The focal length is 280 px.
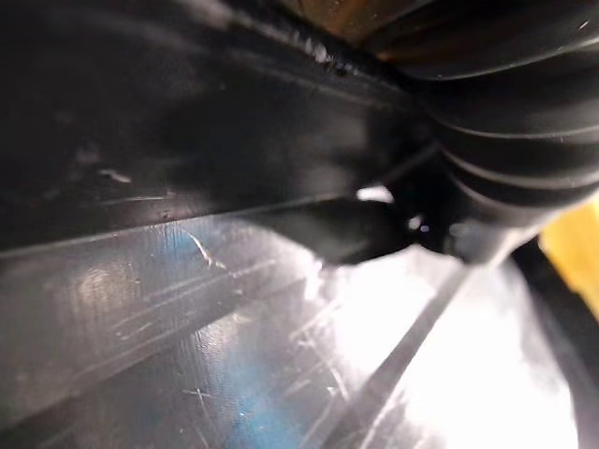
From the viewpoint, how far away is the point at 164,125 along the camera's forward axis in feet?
0.271

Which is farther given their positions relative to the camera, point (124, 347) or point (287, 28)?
point (124, 347)

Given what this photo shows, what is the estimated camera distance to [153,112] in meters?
0.072

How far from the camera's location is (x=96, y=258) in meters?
0.100

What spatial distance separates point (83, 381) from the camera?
0.086 meters

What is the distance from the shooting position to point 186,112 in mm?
78

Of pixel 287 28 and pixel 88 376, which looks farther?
pixel 88 376

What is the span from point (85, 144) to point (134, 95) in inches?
0.84

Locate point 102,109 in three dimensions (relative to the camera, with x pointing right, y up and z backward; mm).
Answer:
(-46, 27, -64)

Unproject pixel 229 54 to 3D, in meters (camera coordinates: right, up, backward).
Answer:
(-0.017, 0.038, -0.062)

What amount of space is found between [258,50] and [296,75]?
1.2cm

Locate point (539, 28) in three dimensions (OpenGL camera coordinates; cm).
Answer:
(6.2, 5.4, -7.6)

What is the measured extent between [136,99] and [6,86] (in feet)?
0.072

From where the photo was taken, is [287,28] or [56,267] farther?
[56,267]

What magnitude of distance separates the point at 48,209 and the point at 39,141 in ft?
0.102

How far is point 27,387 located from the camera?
76 mm

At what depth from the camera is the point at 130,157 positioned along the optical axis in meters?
0.088

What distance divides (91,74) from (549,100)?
124mm

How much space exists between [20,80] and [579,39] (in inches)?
5.01

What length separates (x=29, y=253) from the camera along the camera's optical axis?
0.279ft

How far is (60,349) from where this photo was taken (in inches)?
3.27
